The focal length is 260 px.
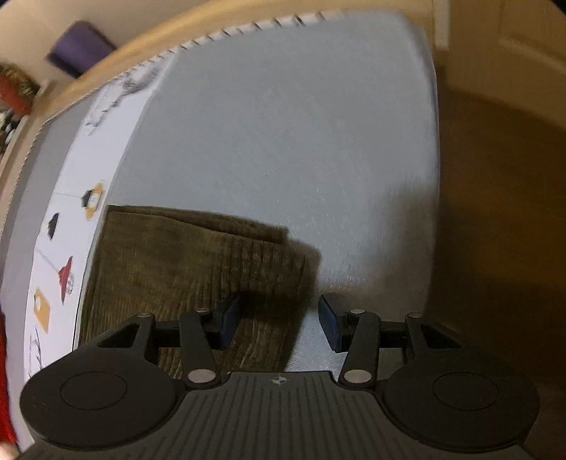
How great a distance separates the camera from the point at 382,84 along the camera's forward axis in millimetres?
210

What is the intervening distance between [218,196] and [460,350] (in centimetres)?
22.1

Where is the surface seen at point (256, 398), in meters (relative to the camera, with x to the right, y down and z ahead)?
(-0.005, 0.035, 0.050)

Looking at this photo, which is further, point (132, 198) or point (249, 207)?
point (132, 198)

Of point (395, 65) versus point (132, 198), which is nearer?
point (395, 65)

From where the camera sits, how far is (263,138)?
23.8 centimetres

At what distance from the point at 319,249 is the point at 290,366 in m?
0.086

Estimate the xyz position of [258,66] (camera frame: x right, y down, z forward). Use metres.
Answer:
(-0.027, -0.211, 0.277)

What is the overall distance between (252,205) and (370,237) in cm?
9.9

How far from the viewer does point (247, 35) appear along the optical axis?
1.027 feet

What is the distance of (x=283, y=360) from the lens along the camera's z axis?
0.566 feet

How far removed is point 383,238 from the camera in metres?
0.175

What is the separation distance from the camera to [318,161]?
0.210 metres

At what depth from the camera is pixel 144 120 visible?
0.338 meters

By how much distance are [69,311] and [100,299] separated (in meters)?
0.150

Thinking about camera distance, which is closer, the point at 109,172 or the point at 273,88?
the point at 273,88

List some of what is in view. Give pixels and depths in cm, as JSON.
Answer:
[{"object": "white sheet strip", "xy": [76, 198], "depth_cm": 36.8}]

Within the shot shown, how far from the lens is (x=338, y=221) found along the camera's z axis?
190 mm
